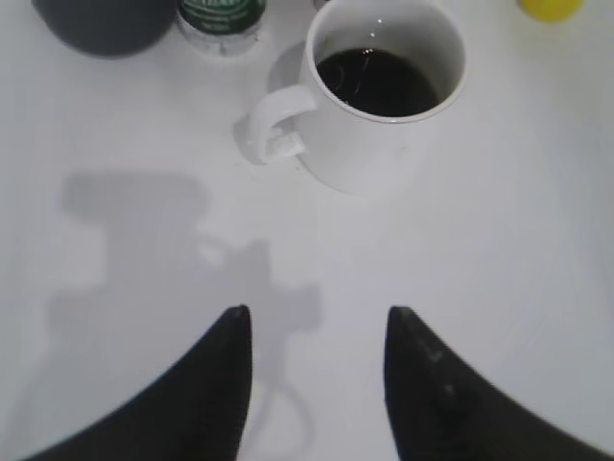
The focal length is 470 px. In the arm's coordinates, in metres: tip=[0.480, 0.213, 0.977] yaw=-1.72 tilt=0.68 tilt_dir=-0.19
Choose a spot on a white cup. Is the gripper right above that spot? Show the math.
White cup: at (361, 153)
Going straight down, the gripper lands at: (302, 361)
Error right in the picture ≈ 0.027 m
Error up in the picture ≈ 0.102 m
Picture right, in the arm's axes = (cos(yaw), sin(yaw)) = (cos(-1.72), sin(-1.72)) = (-0.149, -0.989)
Picture up, in the arm's axes = (-sin(yaw), cos(yaw)) = (0.989, -0.149)
Move = error right × picture right + error up × picture up = 0.027 × (-0.149, -0.989) + 0.102 × (0.989, -0.149) = (0.097, -0.042) m
Target = tip + move = (0.480, 0.213) + (0.097, -0.042) = (0.577, 0.171) m
Distance to move = √(0.097² + (-0.042)²) = 0.106 m
Lined up (within 0.02 m)? 0.106 ≥ 0.02, so no
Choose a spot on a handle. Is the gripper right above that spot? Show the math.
Handle: at (263, 139)
Going straight down, the gripper lands at: (302, 361)
Error right in the picture ≈ -0.024 m
Error up in the picture ≈ 0.110 m
Picture right, in the arm's axes = (cos(yaw), sin(yaw)) = (cos(-1.72), sin(-1.72)) = (-0.149, -0.989)
Picture up, in the arm's axes = (-sin(yaw), cos(yaw)) = (0.989, -0.149)
Move = error right × picture right + error up × picture up = -0.024 × (-0.149, -0.989) + 0.110 × (0.989, -0.149) = (0.112, 0.007) m
Target = tip + move = (0.480, 0.213) + (0.112, 0.007) = (0.592, 0.220) m
Distance to move = √(0.112² + 0.007²) = 0.112 m
Lined up (within 0.02 m)? 0.112 ≥ 0.02, so no
